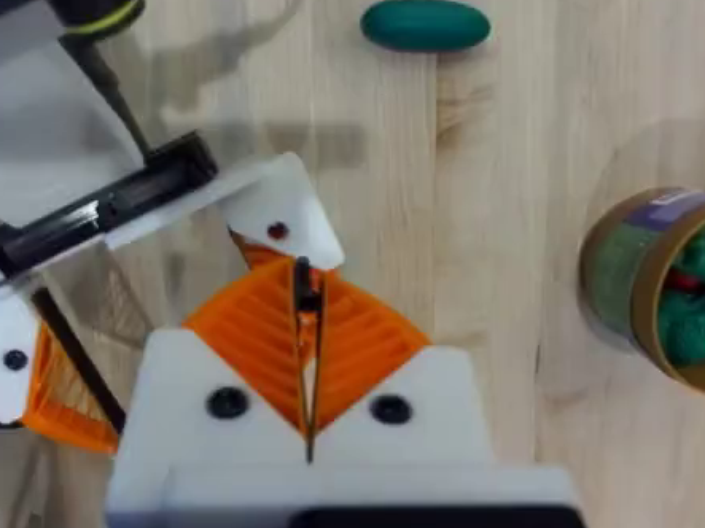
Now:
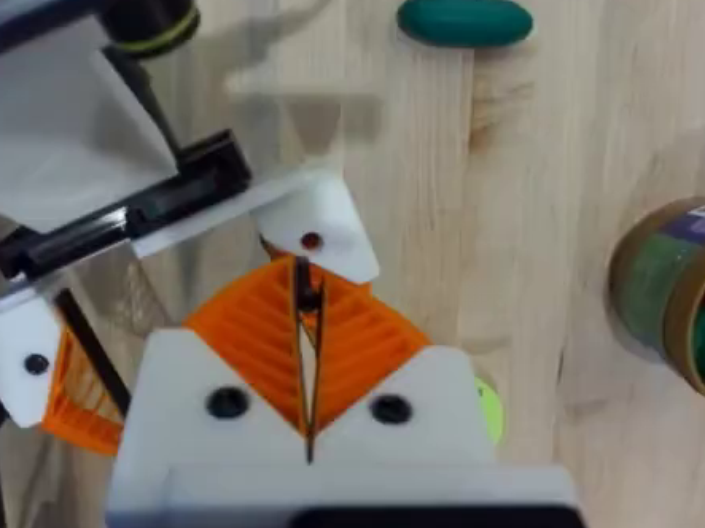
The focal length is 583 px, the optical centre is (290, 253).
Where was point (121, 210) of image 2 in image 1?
[92, 204]
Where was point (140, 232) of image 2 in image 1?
[112, 225]
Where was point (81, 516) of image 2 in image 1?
[70, 527]
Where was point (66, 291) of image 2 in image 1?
[44, 290]
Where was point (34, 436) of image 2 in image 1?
[20, 450]
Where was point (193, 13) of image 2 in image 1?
out of view
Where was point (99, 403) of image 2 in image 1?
[78, 399]
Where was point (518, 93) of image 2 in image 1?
[480, 94]
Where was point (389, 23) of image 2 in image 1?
[353, 30]
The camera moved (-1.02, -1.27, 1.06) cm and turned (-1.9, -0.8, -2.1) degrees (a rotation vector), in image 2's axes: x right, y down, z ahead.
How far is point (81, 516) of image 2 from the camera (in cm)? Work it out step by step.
Match in image 1: (70, 527)
Lens distortion: small
Corrected for the turn = (70, 527) rotated by (1.9, 0.8, 2.1) degrees = (73, 495)
Shift in y = 495 − 516 = -21 px
Pixels from centre = 495 − 253 = 242 px
Depth = (focal length × move down − pixels from centre × move ahead) ÷ shift = (583 × (-1.27) − 242 × 1.06) ÷ (-21) = (-740.41 − 256.52) ÷ (-21) = -996.93 ÷ (-21) = 47.5 cm
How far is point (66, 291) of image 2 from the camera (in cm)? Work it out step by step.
Match in image 1: (44, 290)
Lens distortion: small
Corrected for the turn = (44, 290) rotated by (1.9, 0.8, 2.1) degrees = (53, 262)
Shift in y = 262 − 291 = -29 px
Pixels from centre = 262 − 253 = 9 px
Depth = (focal length × move down − pixels from centre × move ahead) ÷ shift = (583 × (-1.27) − 9 × 1.06) ÷ (-29) = (-740.41 − 9.54) ÷ (-29) = -749.95 ÷ (-29) = 25.9 cm
